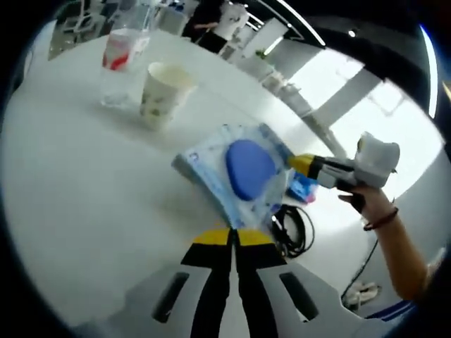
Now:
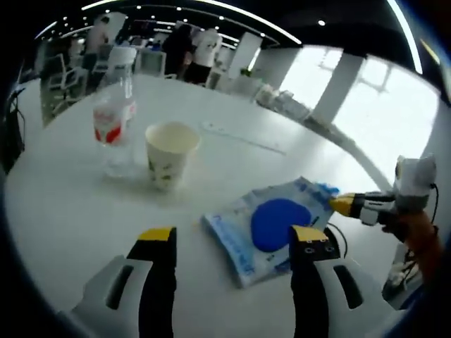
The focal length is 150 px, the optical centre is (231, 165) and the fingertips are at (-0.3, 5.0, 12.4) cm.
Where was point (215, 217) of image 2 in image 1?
[193, 156]
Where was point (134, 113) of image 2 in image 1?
[144, 48]
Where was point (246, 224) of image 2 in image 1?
[222, 164]
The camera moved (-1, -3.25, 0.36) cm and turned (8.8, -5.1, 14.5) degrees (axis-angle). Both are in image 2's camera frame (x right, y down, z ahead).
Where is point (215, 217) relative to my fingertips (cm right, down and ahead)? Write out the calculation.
In image 1: (193, 156)
Lens distortion: too large to triangulate
Depth ≈ 18.6 cm
Right of the camera ≈ -2.1 cm
Down from the camera ≈ 6.9 cm
Offset = (right, down, depth) − fingertips = (-2.1, 6.9, 18.6) − (-0.3, 5.0, 12.4) = (-1.8, 1.9, 6.2) cm
If I closed now, would that point be between the fingertips? no
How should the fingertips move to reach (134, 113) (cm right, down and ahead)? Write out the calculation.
In image 1: (144, 48)
Lens distortion: too large to triangulate
Depth ≈ 15.0 cm
Right of the camera ≈ -12.1 cm
Down from the camera ≈ -6.4 cm
Offset = (right, down, depth) − fingertips = (-12.1, -6.4, 15.0) − (-0.3, 5.0, 12.4) = (-11.8, -11.4, 2.6) cm
If I closed now, would that point be between the fingertips? no
